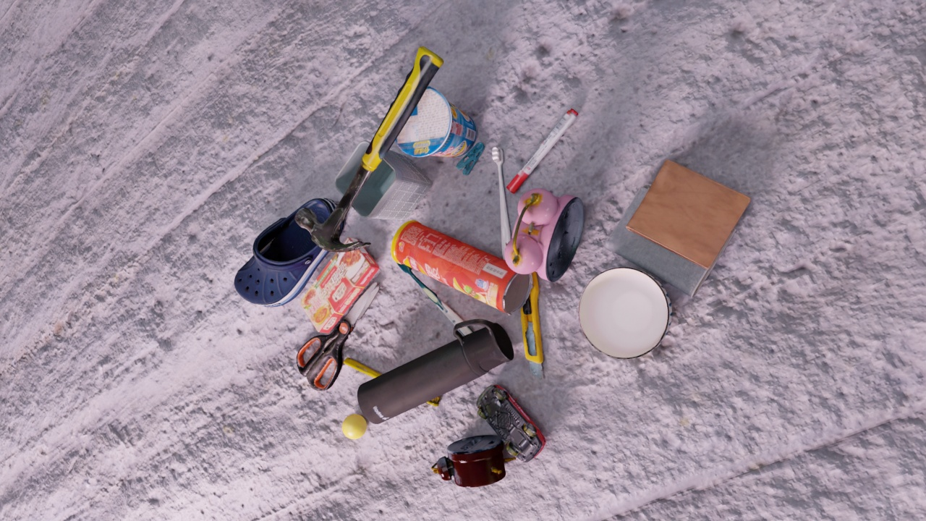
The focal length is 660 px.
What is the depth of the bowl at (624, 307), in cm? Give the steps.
Edge pixels: (578, 311), (671, 311)
Real span across the view ~ 12.0 cm
Span in the image = 671 - 578 = 93 px
Depth = focal length * real span / span in the image = 660 * 12.0 / 93 = 85.2 cm
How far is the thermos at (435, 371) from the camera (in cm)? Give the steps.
Edge pixels: (358, 405), (506, 331)
Real span across the view ~ 24.6 cm
Span in the image = sqrt((506 - 358)**2 + (405 - 331)**2) = 165 px
Depth = focal length * real span / span in the image = 660 * 24.6 / 165 = 98.4 cm
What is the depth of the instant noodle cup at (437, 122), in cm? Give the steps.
Edge pixels: (442, 94), (406, 154)
Real span across the view ~ 10.3 cm
Span in the image = sqrt((442 - 406)**2 + (154 - 94)**2) = 70 px
Depth = focal length * real span / span in the image = 660 * 10.3 / 70 = 97.1 cm
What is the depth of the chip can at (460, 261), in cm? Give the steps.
Edge pixels: (394, 234), (528, 296)
Real span across the view ~ 21.5 cm
Span in the image = sqrt((528 - 394)**2 + (296 - 234)**2) = 148 px
Depth = focal length * real span / span in the image = 660 * 21.5 / 148 = 95.9 cm
